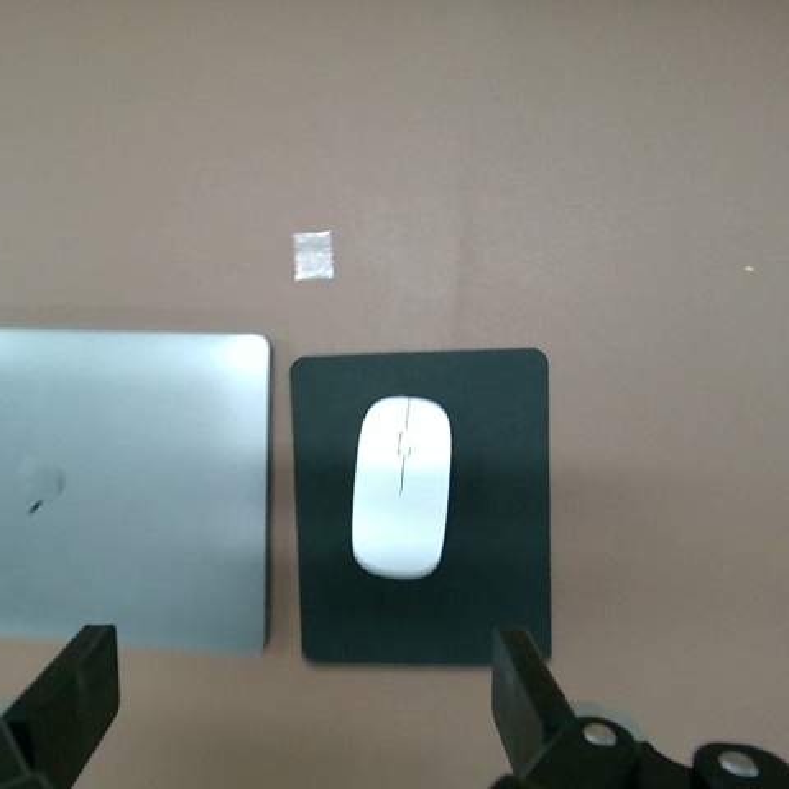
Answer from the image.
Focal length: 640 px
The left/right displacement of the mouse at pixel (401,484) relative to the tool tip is 4.5 centimeters to the right.
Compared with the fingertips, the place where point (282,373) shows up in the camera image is higher.
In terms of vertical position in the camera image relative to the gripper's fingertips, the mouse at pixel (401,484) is further up.
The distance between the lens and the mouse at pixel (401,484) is 40.4 centimeters.
